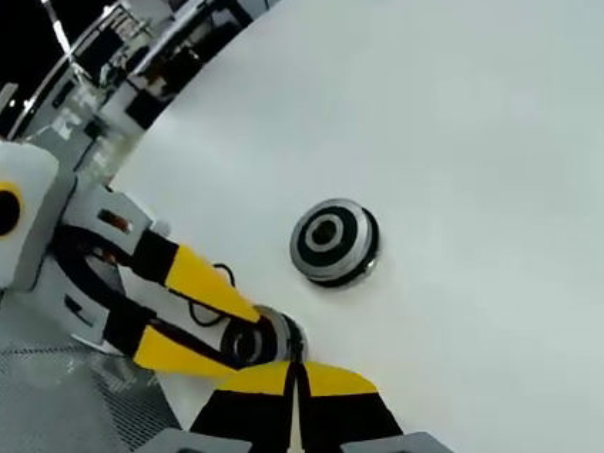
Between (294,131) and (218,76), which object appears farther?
(218,76)

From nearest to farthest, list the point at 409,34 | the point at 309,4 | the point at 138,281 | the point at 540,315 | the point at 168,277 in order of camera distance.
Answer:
1. the point at 540,315
2. the point at 168,277
3. the point at 409,34
4. the point at 138,281
5. the point at 309,4

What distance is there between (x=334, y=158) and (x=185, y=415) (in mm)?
194

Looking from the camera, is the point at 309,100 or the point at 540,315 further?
the point at 309,100

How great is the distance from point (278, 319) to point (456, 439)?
0.095 metres

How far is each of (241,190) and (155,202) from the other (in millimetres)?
148

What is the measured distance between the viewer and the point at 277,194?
205mm

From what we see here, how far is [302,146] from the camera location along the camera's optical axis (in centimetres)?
21.6

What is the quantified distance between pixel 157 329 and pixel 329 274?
0.083m

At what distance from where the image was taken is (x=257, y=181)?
224 millimetres

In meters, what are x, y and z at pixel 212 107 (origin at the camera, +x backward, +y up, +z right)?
(-0.361, 0.155, -0.116)

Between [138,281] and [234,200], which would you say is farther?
[138,281]

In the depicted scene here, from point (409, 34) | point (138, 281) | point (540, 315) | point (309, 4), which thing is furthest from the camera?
point (309, 4)

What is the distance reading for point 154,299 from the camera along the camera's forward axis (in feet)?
0.752

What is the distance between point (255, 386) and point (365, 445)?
0.038 meters

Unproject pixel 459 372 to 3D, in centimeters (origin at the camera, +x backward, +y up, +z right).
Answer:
(-9.7, -5.8, 6.2)

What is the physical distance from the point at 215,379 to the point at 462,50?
281 millimetres

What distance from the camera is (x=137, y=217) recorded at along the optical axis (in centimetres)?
13.6

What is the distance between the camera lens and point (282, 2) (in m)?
0.519

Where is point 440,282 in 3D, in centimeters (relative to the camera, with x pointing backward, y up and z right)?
(-11.9, -2.5, 6.0)

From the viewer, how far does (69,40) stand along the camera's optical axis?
8.884 feet

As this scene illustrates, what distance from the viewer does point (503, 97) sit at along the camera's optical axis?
0.139 metres

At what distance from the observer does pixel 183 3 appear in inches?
22.08
